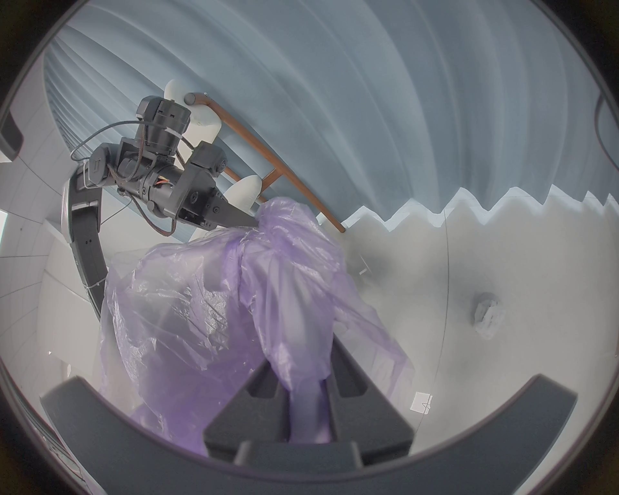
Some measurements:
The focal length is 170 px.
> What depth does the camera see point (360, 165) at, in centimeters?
41.6 cm
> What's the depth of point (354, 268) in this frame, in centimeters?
60.9 cm
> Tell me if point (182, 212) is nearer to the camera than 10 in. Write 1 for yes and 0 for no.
1
